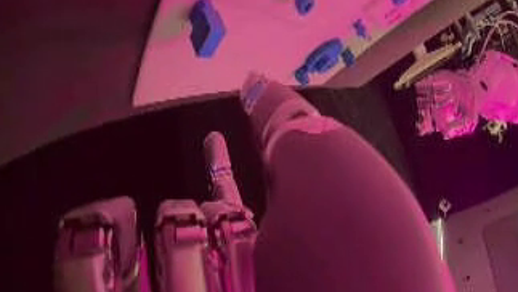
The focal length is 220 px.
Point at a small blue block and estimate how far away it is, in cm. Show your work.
Position in the image: (206, 28)
Edges: (198, 1), (213, 53)
Apparent size = sqrt((213 - 198)^2 + (53 - 1)^2) = 54 px
True size ≈ 3.0 cm
Distance from the camera = focal length * true size / apparent size = 220 * 3.0 / 54 = 12.2 cm
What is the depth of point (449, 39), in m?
1.120
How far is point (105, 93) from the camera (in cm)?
13.9
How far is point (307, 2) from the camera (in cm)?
12.8
